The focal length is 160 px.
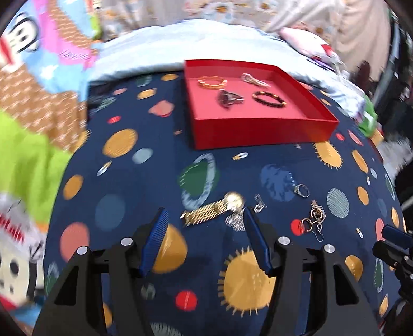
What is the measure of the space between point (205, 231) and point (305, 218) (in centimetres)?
11.5

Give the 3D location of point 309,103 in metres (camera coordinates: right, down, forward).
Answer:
(0.208, -0.129, 0.259)

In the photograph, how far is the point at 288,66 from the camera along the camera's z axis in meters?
0.414

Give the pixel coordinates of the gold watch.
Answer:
(214, 209)

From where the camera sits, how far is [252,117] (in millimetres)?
173

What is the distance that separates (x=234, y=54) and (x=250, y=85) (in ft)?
0.533

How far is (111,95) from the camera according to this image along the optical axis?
30.3 cm

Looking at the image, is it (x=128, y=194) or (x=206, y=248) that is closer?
(x=206, y=248)

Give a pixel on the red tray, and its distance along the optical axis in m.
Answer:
(263, 132), 0.196 m

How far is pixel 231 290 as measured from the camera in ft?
0.377

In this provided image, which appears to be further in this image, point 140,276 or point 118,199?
point 118,199

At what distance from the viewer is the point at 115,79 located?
32.4cm

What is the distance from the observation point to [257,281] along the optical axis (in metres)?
0.120

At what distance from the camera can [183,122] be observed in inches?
9.47

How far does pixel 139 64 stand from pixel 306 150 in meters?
0.411

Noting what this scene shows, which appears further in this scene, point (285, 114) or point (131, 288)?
point (285, 114)

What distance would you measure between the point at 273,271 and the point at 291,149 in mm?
201

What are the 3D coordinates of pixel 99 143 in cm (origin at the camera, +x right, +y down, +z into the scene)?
(-16.6, -3.7, 20.9)

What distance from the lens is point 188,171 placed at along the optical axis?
188 mm
